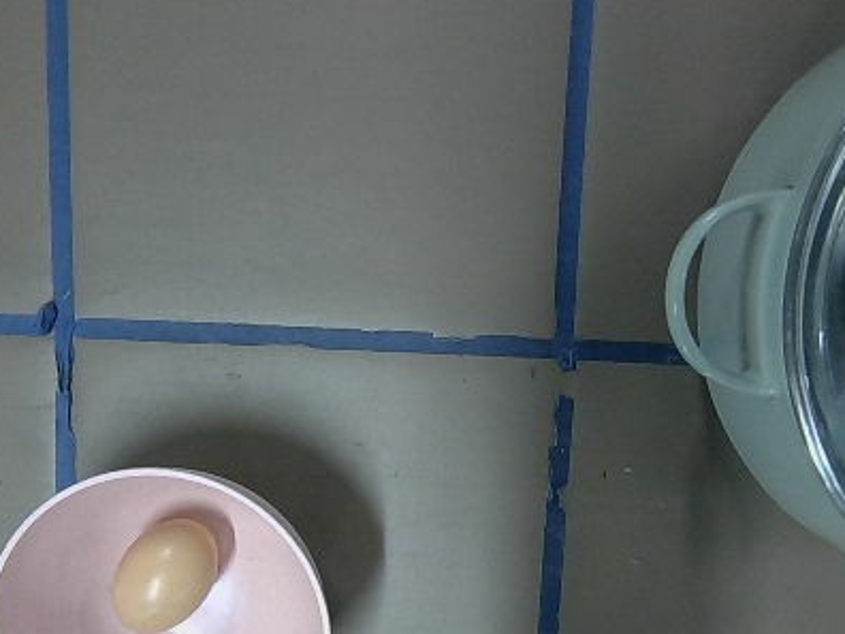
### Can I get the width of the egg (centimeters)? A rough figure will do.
About 6 cm across.

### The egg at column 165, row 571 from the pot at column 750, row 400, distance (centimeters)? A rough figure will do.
Around 26 cm, point to point.

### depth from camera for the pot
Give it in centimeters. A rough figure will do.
39 cm.

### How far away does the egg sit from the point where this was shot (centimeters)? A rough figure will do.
Around 45 cm.

